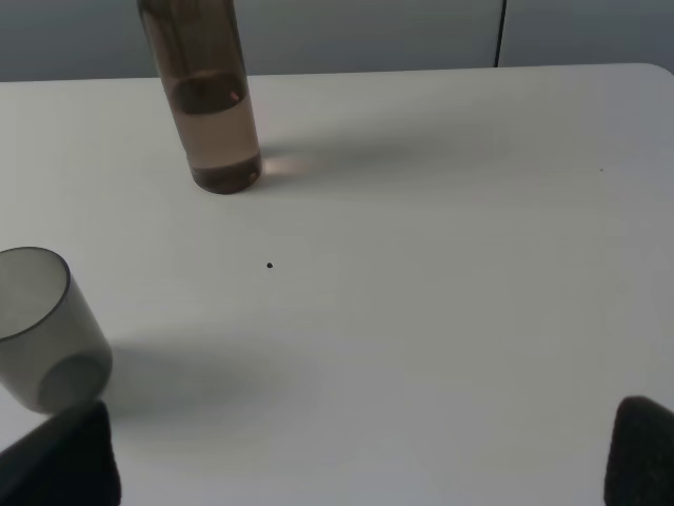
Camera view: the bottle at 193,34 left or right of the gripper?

Left

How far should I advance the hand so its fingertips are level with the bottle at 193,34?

378 mm

